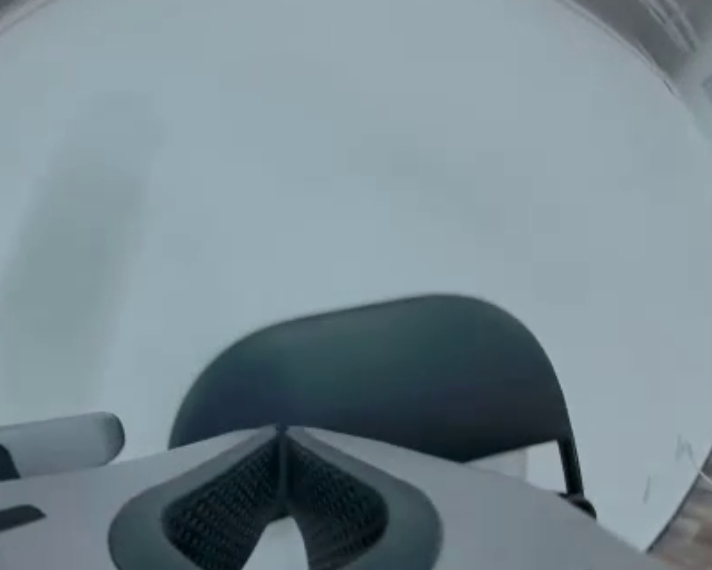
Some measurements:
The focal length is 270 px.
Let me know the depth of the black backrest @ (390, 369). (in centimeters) 24.8 cm
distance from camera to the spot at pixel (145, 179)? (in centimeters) 27.0 cm
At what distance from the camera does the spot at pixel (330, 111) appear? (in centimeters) 35.0 cm
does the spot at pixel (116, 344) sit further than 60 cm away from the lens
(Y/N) N
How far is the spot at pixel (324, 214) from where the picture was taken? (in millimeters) 319 mm
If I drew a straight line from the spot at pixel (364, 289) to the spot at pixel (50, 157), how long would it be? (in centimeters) 54.1 cm
